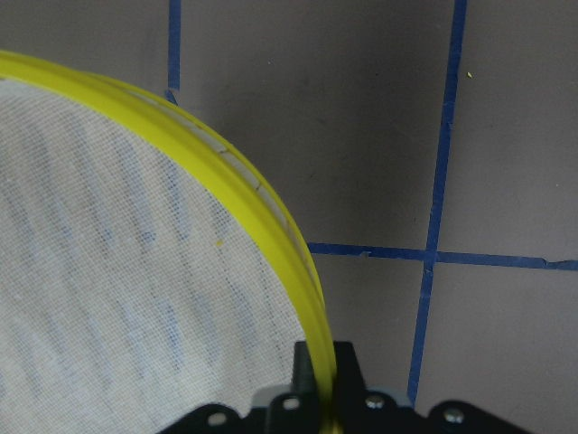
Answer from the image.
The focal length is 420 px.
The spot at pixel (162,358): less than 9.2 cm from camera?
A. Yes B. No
B
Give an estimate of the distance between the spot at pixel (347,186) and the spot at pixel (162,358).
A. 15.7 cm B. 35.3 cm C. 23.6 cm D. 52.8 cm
C
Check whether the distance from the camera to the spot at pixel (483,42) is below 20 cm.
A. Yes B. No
B
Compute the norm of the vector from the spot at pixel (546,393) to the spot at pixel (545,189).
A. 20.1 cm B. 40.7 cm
A
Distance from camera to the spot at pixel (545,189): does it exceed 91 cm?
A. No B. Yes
A
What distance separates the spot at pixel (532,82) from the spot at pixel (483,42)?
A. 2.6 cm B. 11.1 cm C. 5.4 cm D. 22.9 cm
C
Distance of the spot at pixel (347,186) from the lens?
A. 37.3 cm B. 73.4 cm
A
